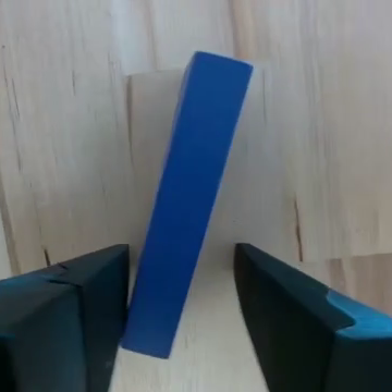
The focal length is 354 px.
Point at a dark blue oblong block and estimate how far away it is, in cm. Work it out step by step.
Pixel: (186, 196)
Edges: (138, 351), (223, 56)
Apparent size = √((223 - 138)² + (351 - 56)²) = 307 px
True size ≈ 7.7 cm
Depth = focal length · true size / apparent size = 354 · 7.7 / 307 = 8.9 cm
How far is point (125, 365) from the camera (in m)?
0.118
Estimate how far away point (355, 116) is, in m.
0.101
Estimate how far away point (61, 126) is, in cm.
10.7
